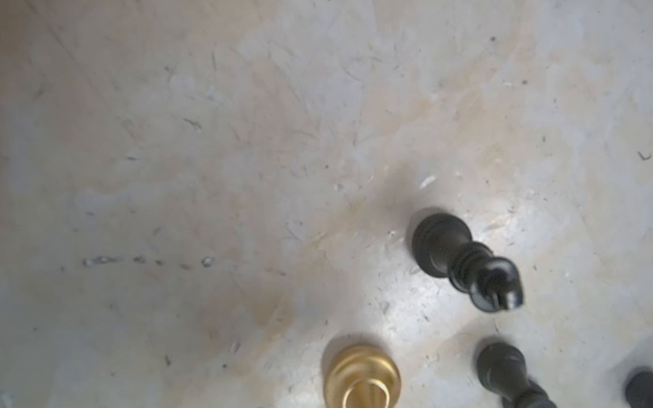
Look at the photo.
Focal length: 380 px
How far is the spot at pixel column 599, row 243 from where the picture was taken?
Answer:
Along the camera's viewing axis, the spot at pixel column 599, row 243 is 4.9 inches out.
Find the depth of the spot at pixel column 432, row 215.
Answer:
Relative to the camera, the spot at pixel column 432, row 215 sits at a depth of 4.6 inches.
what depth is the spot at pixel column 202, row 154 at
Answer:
The range from the camera to the spot at pixel column 202, row 154 is 4.3 inches.
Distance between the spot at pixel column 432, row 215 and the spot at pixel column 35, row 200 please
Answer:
Measured point to point, the spot at pixel column 432, row 215 and the spot at pixel column 35, row 200 are 4.4 inches apart.
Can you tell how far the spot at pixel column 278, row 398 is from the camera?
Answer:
The spot at pixel column 278, row 398 lies at roughly 4.9 inches from the camera.
